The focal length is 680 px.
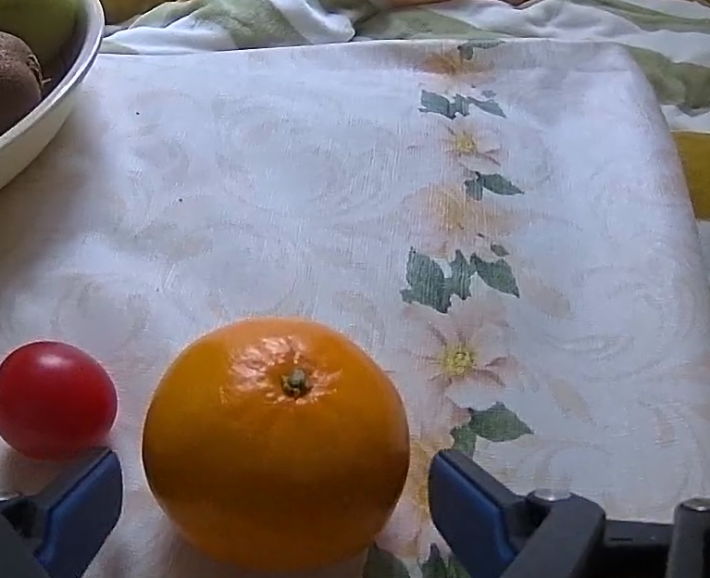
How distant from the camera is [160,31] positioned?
50.7cm

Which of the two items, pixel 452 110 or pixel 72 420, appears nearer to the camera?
pixel 72 420

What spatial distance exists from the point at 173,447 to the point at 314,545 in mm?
31

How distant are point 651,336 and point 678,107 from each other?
1.719 ft

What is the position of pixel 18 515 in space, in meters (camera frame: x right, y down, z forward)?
(-0.049, 0.034, 0.089)

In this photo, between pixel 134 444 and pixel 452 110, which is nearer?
pixel 134 444

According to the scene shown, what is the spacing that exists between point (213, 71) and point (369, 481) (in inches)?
8.56

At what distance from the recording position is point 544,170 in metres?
0.252

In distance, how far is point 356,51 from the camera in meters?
0.309

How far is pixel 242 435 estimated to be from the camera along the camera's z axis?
0.113m

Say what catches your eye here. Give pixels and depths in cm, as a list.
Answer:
- red tomato (51, 395): 15.2 cm

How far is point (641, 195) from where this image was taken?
0.234 m

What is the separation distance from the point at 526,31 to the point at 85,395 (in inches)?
26.35

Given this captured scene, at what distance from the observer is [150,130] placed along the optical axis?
25.0 cm

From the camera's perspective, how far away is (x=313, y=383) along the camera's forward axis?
0.394ft

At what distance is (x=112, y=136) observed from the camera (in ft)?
0.809

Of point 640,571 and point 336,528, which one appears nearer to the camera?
point 640,571

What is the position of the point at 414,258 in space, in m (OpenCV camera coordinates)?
(0.019, -0.010, 0.219)
